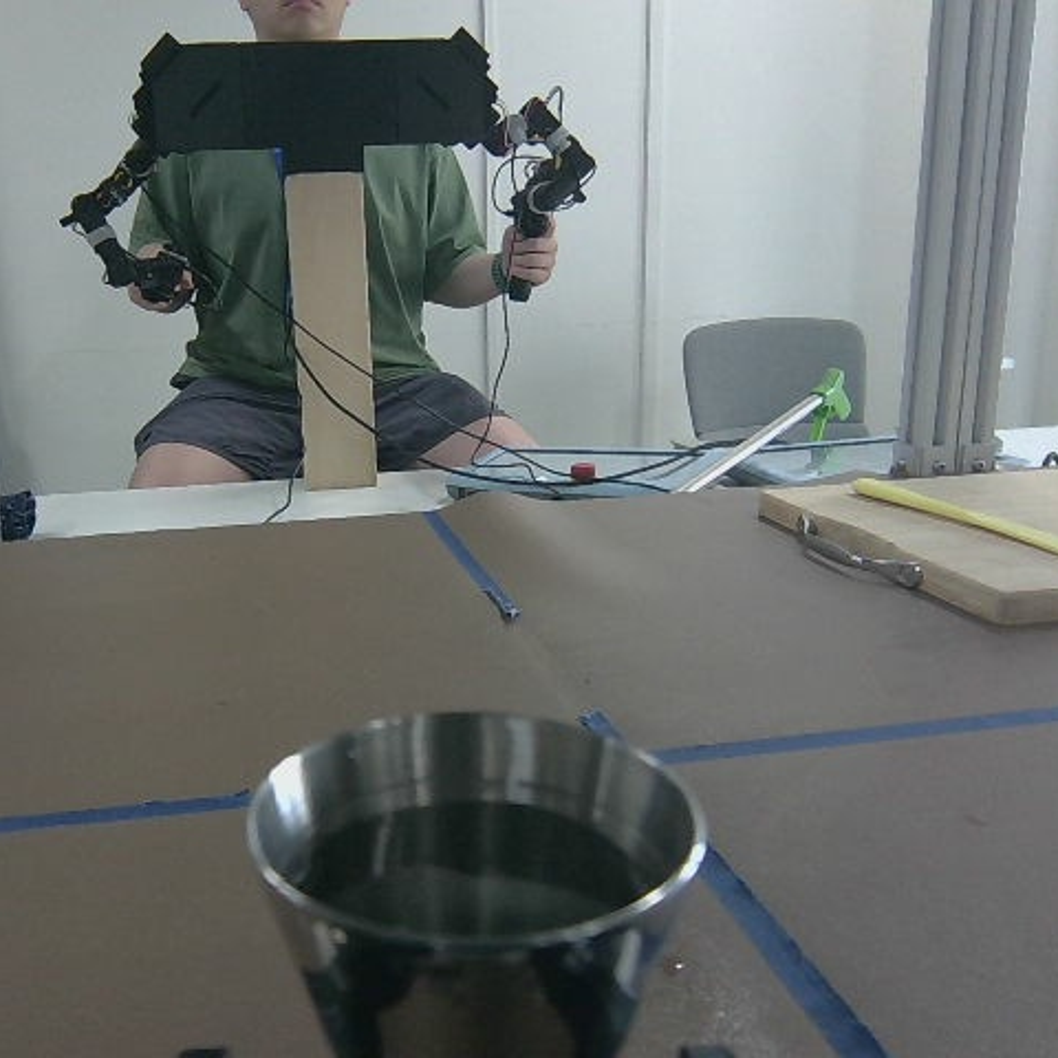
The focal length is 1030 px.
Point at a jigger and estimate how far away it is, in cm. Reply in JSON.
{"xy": [477, 871], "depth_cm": 20.2}
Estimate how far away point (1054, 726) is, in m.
0.37
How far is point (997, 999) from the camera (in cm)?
23.9
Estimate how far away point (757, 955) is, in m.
0.26
